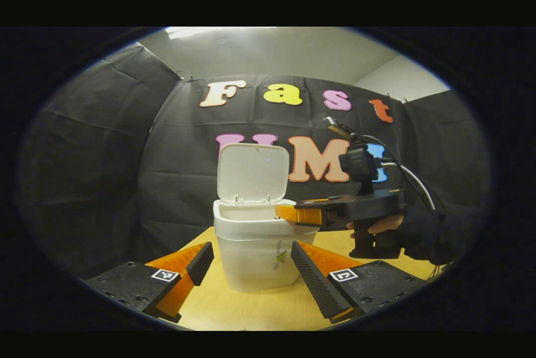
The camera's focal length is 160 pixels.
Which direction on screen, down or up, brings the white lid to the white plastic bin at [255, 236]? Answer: down
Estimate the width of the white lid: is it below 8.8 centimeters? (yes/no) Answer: No.
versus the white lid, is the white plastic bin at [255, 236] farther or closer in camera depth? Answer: closer
